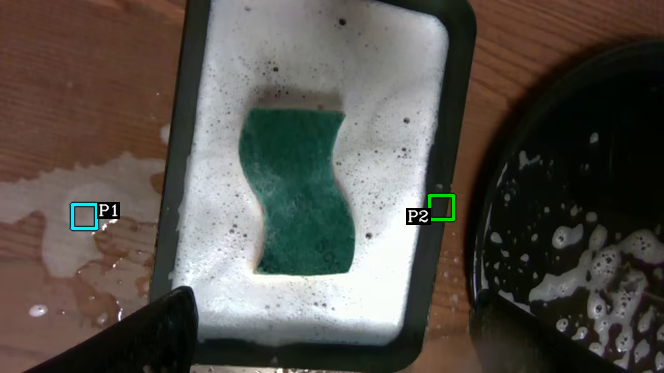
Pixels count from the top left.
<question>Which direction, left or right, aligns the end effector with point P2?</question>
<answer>Right.</answer>
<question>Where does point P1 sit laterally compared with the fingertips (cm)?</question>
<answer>17.4 centimetres left.</answer>
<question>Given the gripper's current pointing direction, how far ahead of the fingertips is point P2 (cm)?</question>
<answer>Around 15.5 centimetres.</answer>
